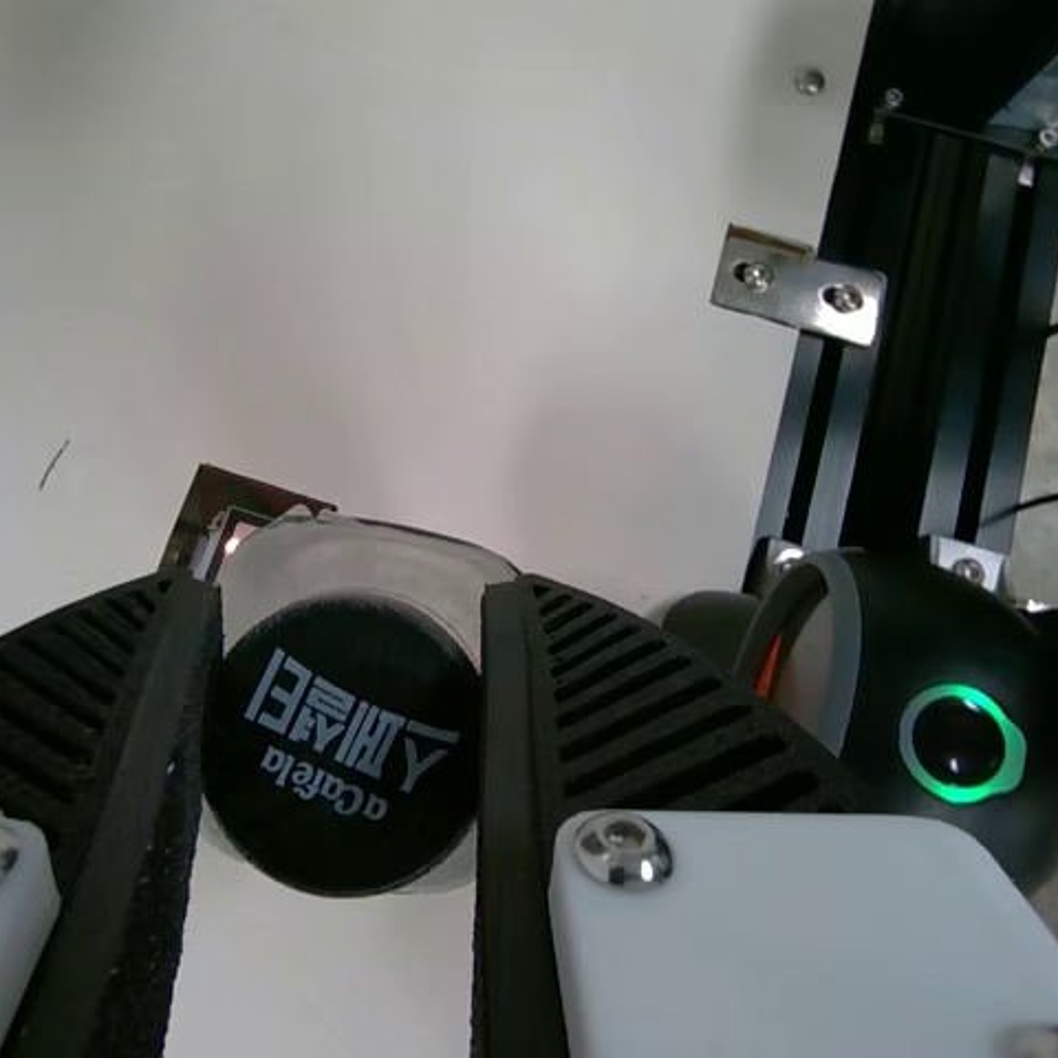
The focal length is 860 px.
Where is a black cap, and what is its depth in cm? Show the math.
Pixel: (340, 737)
Edges: (341, 598), (341, 893)
Size in the image = 893 - 598 = 295 px
Physical size ~ 3.9 cm
Distance from the camera = focal length * physical size / size in the image = 860 * 3.9 / 295 = 11.4 cm
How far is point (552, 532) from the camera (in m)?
0.344
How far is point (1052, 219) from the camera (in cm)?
38.0
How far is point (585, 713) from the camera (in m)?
0.096
